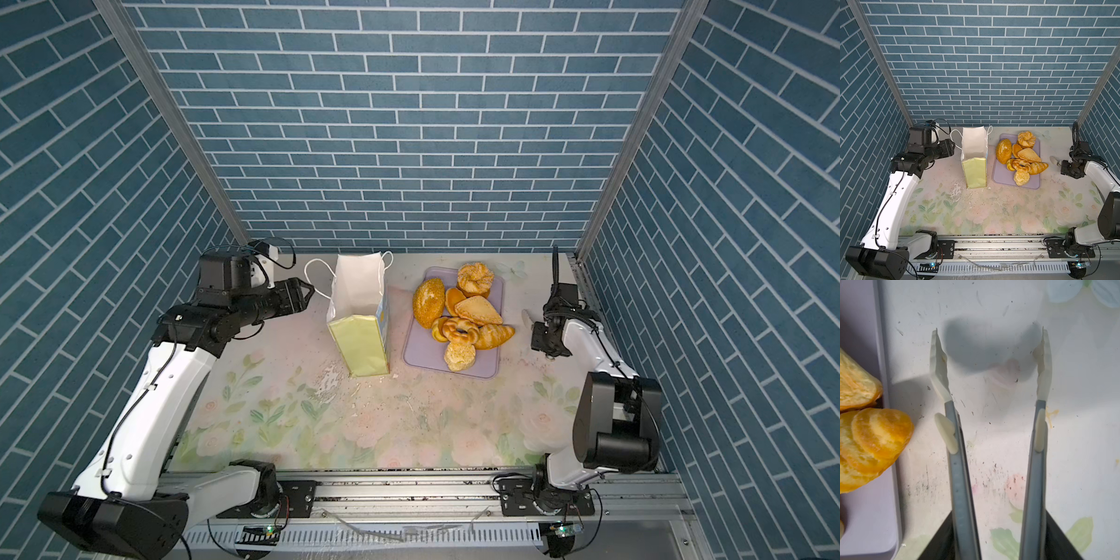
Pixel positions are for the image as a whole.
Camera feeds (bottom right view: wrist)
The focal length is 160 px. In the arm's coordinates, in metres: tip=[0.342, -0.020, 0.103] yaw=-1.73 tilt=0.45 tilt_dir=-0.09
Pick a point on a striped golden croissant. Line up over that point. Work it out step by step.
Striped golden croissant: pixel (860, 450)
Spot straight below the gripper: (997, 470)
Gap right in the picture ~ -0.114 m
Gap up in the picture ~ 0.031 m
Picture right, in the arm's axes = (cos(yaw), sin(yaw)) = (cos(-1.73), sin(-1.73)) = (-0.159, -0.987)
Picture up, in the arm's axes = (-sin(yaw), cos(yaw)) = (0.987, -0.159)
Move = gap right * picture right + gap up * picture up = -0.114 * (-0.159, -0.987) + 0.031 * (0.987, -0.159) = (0.049, 0.108) m
New position = tip + move = (0.342, -0.020) + (0.049, 0.108) = (0.391, 0.088) m
Distance to move = sqrt(0.049**2 + 0.108**2) = 0.119 m
Already lined up (within 0.02 m)? 0.119 >= 0.02, so no
